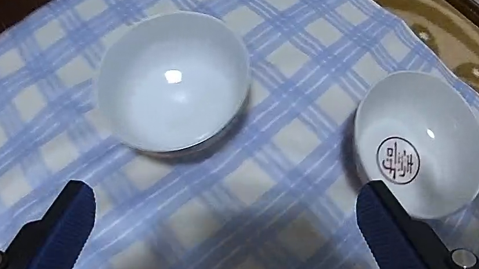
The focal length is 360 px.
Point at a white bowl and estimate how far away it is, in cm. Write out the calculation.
Pixel: (174, 79)
Edge pixels: (141, 21), (206, 139)
Apparent size = √((206 - 141)² + (139 - 21)²) = 135 px
True size ≈ 10.5 cm
Distance = focal length × true size / apparent size = 360 × 10.5 / 135 = 28.0 cm
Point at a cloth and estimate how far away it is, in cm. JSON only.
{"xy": [255, 215], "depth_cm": 24.1}
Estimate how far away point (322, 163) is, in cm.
26.3
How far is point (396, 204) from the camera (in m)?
0.087
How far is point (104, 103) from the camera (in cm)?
24.7
